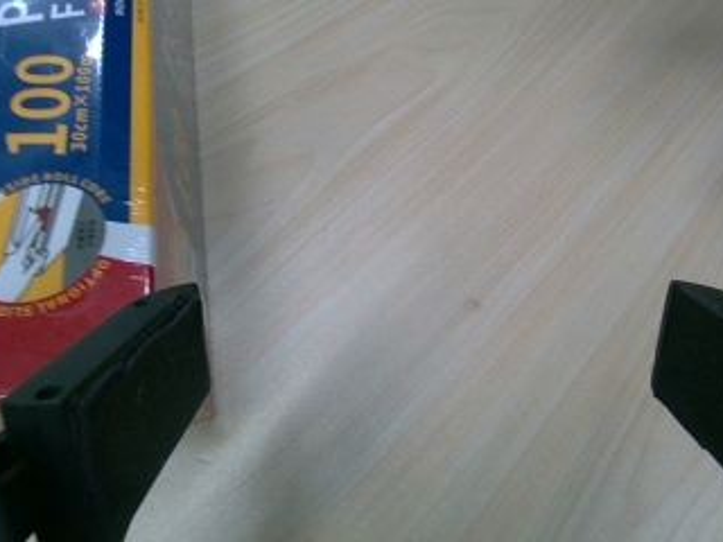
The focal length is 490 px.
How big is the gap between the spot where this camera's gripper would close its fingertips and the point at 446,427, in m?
0.061

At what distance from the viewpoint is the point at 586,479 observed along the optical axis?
150mm

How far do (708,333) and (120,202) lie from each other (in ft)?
0.422

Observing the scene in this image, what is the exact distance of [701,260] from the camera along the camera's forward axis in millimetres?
189

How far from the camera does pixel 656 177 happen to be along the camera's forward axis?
8.13 inches

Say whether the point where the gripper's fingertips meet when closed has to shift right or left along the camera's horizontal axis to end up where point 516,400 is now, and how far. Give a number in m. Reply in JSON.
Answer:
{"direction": "right", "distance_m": 0.037}

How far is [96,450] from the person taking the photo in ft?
0.202

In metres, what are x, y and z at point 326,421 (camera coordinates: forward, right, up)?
(0.154, -0.011, -0.047)

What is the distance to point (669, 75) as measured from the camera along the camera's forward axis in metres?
0.235

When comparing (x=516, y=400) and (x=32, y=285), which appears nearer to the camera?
(x=32, y=285)

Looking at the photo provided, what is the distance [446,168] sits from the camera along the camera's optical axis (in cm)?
20.0

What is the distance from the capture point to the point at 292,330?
166 millimetres

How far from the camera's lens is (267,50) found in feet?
0.731

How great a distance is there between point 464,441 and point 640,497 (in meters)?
0.058

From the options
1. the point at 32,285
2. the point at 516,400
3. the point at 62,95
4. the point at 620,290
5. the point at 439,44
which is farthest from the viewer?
the point at 439,44

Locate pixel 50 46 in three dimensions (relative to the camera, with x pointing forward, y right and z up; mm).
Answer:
(143, -89, 64)

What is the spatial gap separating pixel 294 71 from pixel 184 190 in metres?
0.089

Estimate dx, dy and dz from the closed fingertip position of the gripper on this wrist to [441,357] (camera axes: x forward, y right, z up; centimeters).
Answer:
(5.2, 1.3, -2.2)

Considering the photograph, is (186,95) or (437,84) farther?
(437,84)

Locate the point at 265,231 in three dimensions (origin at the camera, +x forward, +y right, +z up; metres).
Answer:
(0.182, -0.035, 0.015)

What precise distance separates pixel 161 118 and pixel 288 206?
0.185ft

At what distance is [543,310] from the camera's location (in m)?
0.175

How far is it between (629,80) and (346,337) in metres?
0.189

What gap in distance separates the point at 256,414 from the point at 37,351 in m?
0.068

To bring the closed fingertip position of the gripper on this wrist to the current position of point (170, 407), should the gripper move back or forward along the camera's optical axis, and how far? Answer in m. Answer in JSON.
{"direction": "back", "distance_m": 0.034}

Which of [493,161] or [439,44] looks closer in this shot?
[493,161]

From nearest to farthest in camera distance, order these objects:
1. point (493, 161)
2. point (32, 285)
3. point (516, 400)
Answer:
point (32, 285) → point (516, 400) → point (493, 161)
